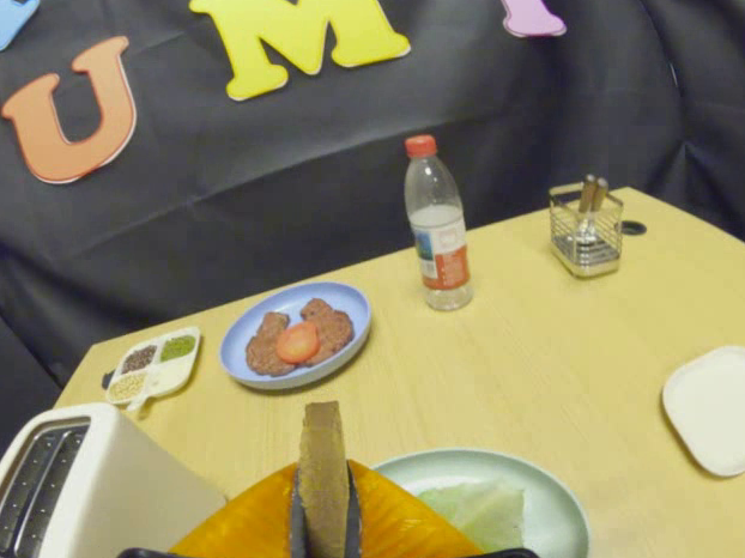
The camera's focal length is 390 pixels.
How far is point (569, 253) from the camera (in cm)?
45.1
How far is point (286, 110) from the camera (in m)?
0.641
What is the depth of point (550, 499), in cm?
20.1
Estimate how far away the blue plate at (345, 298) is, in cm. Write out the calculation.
Actual span ≈ 21.2 cm
Opposite edges: (225, 370), (368, 303)
Span in the image = √((368 - 225)² + (370 - 303)²) = 158 px
Depth = focal length × actual span / span in the image = 390 × 21.2 / 158 = 52.3 cm
